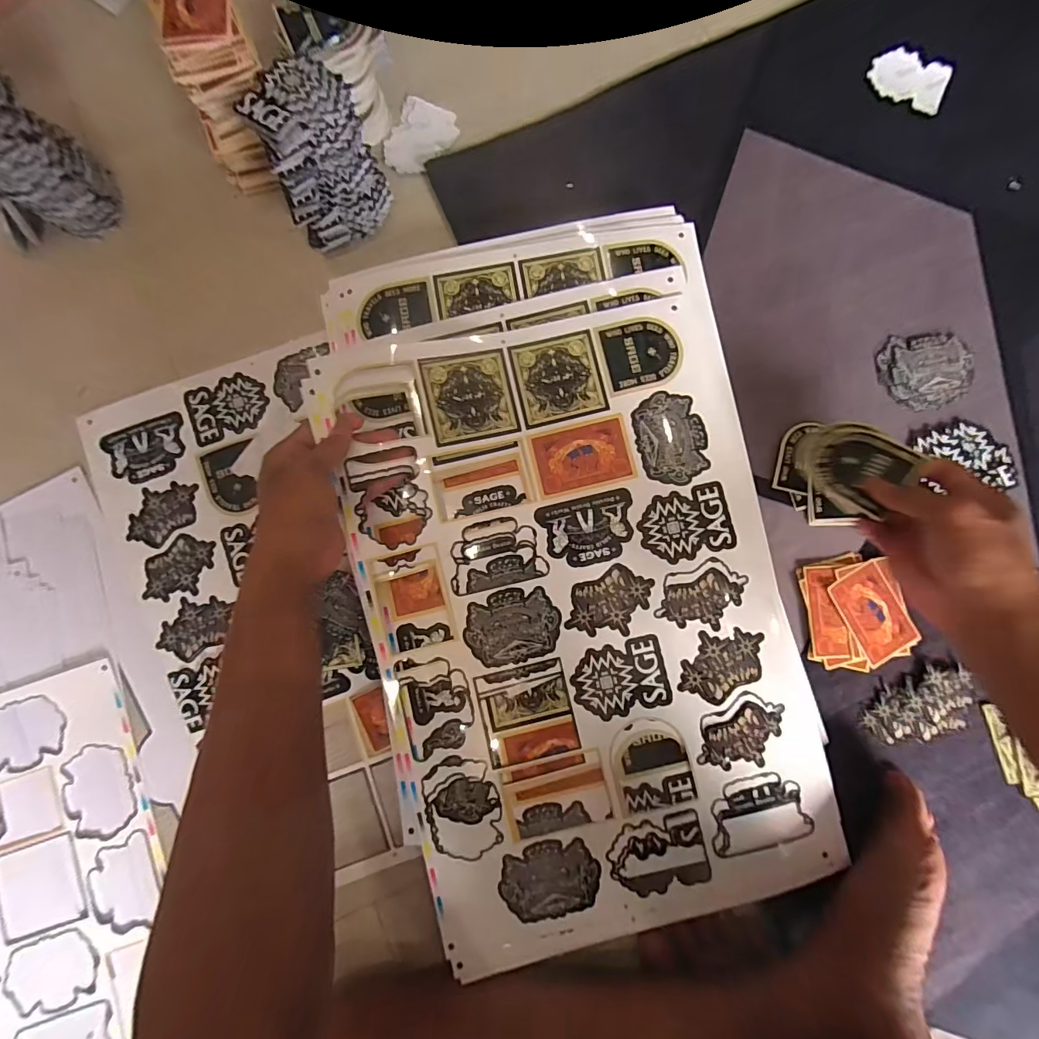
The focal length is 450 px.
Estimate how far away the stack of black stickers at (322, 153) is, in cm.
39.6
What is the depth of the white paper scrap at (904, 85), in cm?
44.5
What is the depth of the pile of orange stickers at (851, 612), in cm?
40.0
